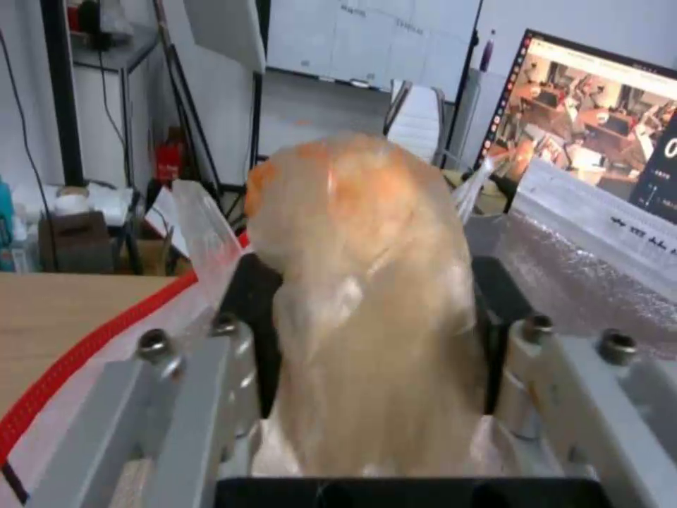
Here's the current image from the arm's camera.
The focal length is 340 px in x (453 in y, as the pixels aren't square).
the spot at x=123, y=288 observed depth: 58.2 cm.
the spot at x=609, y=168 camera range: 101.1 cm.
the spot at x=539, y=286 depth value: 29.2 cm.
